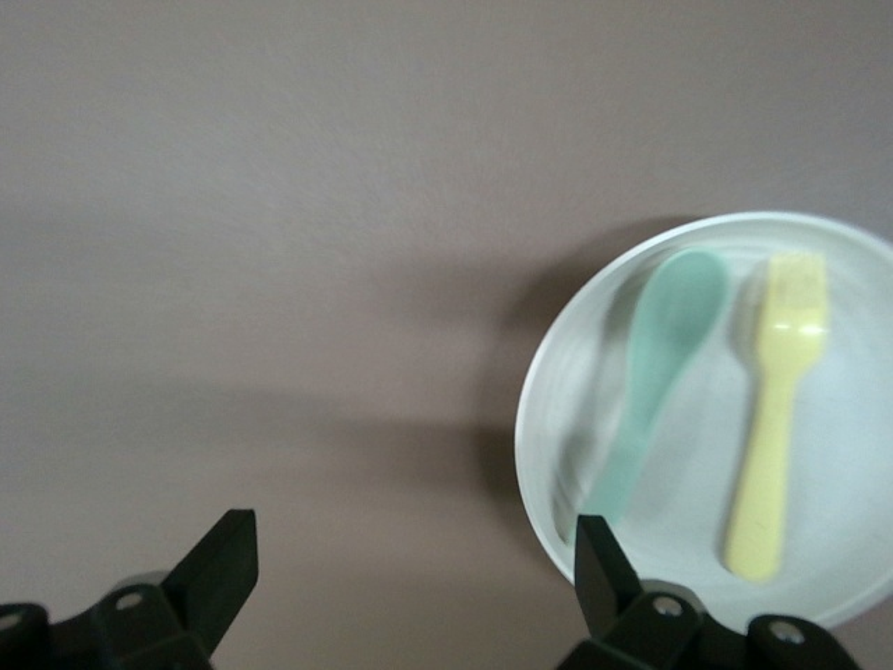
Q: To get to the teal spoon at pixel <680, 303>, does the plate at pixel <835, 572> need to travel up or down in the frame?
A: up
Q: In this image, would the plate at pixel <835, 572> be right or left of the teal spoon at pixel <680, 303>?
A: right
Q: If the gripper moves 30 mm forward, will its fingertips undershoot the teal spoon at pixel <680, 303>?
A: yes
